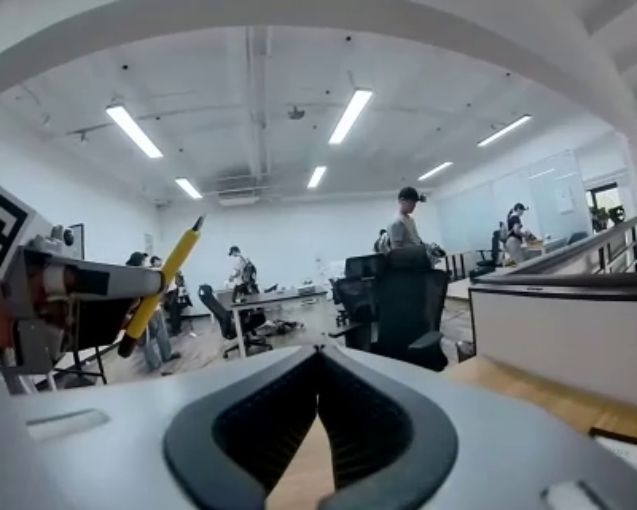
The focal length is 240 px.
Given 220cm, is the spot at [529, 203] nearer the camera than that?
No
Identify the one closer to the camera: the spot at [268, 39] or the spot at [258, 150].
spot at [268, 39]
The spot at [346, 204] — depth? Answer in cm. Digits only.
607
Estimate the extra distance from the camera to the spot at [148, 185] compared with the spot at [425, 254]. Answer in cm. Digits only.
345
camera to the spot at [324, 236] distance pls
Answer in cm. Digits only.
596
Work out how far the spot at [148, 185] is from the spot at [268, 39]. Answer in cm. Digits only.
452
